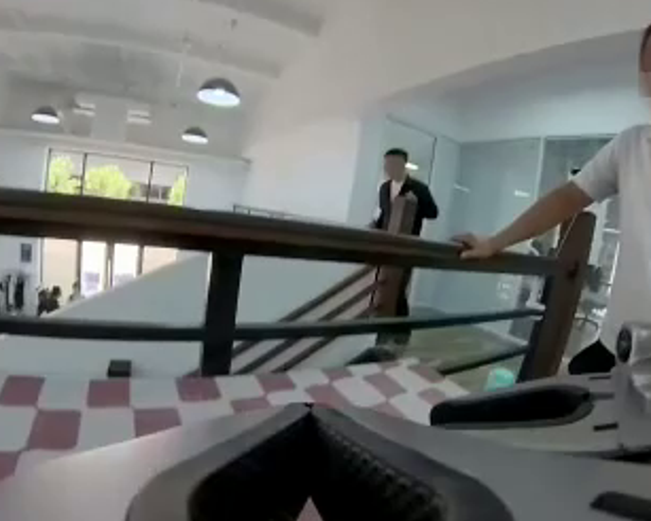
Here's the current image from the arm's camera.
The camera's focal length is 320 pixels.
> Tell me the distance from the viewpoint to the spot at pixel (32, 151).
Roughly 14.8 feet.
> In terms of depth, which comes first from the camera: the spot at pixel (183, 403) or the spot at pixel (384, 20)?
The spot at pixel (183, 403).
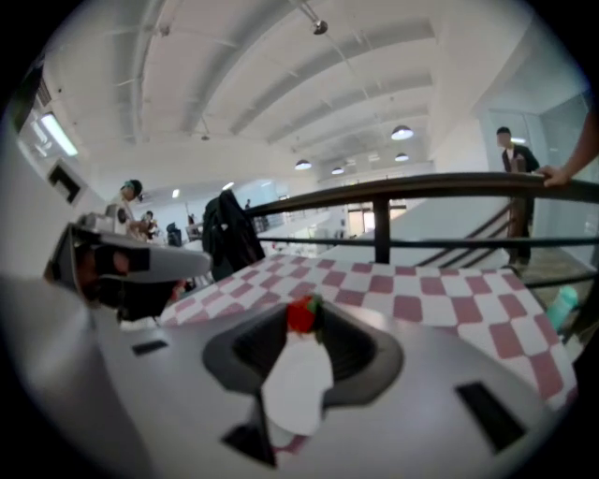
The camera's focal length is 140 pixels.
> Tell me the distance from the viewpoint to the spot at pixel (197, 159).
Roughly 10.5 feet.
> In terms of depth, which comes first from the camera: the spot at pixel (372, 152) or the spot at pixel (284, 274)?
The spot at pixel (284, 274).
